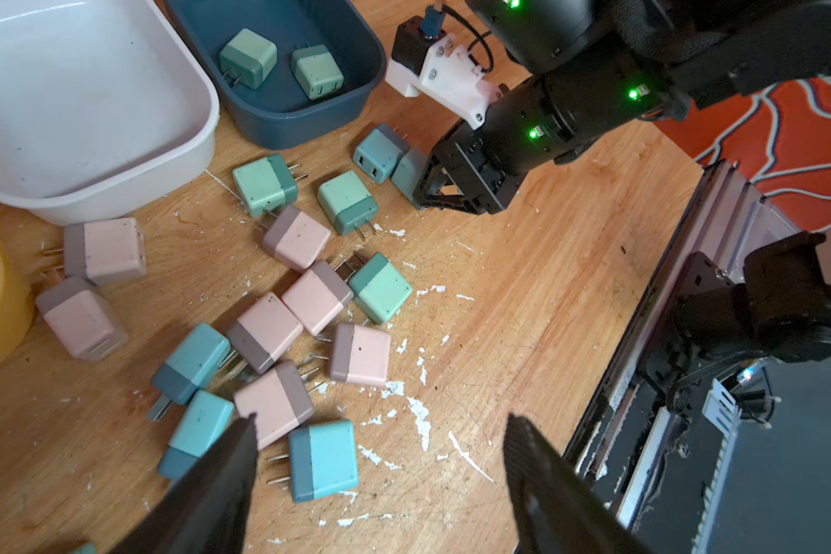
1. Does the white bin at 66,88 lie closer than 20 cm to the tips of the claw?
No.
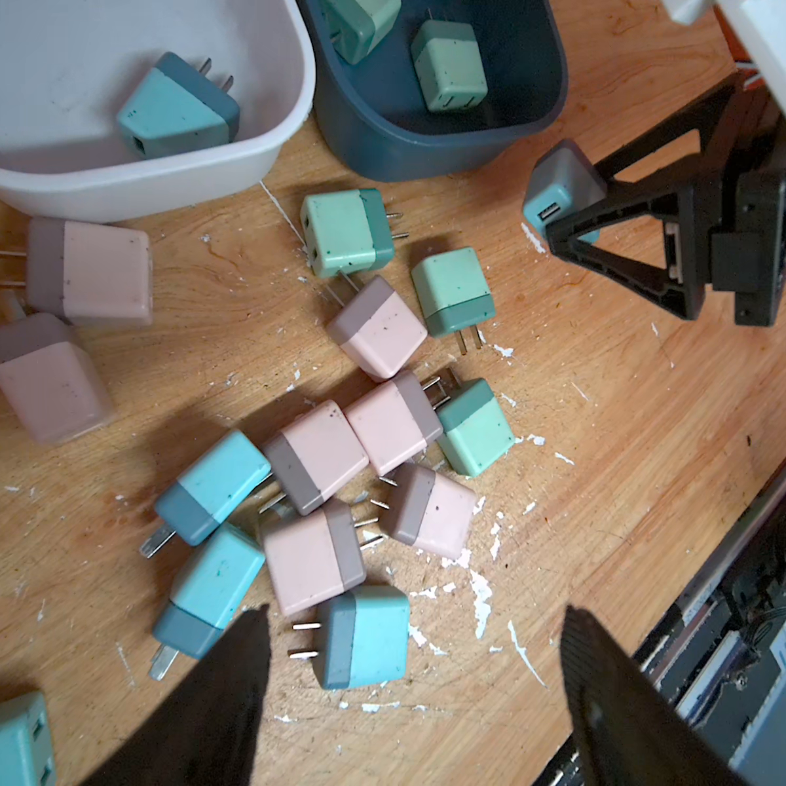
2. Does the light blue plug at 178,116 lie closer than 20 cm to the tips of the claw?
No.
